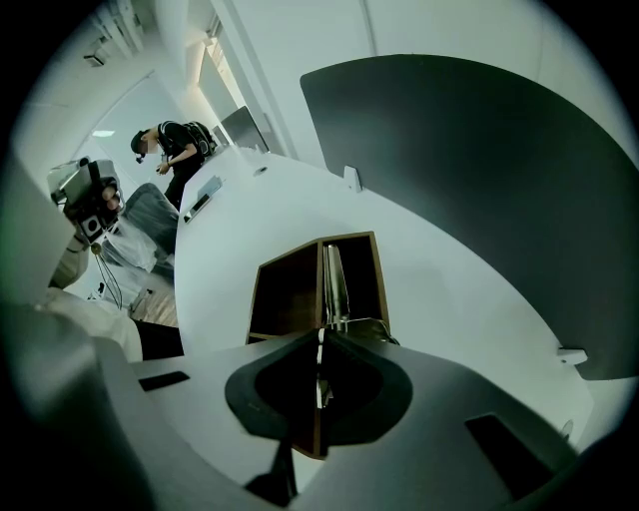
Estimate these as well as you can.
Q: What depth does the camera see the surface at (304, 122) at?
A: 0.439 m.
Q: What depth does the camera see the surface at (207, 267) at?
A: 0.363 m.
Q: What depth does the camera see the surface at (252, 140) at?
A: 0.638 m.
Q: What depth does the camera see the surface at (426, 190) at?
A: 0.204 m.
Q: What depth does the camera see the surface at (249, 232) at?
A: 0.378 m.
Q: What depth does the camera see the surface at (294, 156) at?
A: 0.650 m.
